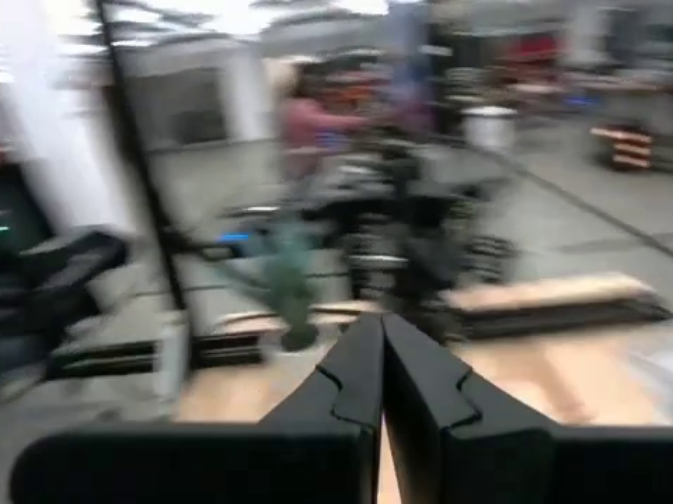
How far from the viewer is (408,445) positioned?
0.08 meters

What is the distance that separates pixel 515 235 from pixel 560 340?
3.00 metres

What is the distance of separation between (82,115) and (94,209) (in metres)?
0.78

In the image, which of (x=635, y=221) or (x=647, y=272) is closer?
(x=647, y=272)

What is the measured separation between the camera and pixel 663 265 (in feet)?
9.04

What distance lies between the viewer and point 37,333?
72.8cm

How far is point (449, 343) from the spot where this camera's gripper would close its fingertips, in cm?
61.7

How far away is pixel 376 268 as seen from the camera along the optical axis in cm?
53.8

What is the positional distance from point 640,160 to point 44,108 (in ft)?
17.99

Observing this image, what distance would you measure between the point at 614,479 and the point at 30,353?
883mm

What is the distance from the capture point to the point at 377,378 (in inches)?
2.89

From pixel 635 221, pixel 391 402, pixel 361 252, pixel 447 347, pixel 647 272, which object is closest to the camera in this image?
pixel 391 402

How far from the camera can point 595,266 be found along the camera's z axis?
285.9 centimetres

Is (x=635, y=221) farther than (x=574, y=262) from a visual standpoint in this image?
Yes

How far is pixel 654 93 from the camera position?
4610mm

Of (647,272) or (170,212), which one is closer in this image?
(170,212)

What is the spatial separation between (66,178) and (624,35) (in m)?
5.66

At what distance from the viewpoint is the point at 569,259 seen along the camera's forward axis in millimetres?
2994

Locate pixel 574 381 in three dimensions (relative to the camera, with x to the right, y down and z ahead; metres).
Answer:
(0.312, 0.170, 0.594)

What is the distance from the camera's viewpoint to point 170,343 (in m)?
0.69

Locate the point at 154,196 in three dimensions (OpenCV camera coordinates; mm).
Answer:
(-256, -78, 644)

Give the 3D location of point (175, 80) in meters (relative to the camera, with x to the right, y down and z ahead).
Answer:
(-1.961, -2.099, 5.575)

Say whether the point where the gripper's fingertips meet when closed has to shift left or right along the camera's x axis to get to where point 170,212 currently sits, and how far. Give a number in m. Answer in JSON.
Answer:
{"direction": "left", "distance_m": 0.251}

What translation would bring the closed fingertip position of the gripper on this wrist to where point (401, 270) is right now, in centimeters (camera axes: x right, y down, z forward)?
(6.5, 0.3, 42.2)

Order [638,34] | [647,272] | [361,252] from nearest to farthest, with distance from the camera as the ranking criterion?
[361,252]
[647,272]
[638,34]

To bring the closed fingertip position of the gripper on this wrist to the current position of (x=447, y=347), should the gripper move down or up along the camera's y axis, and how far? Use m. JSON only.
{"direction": "down", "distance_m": 0.128}

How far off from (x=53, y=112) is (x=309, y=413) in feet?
14.26
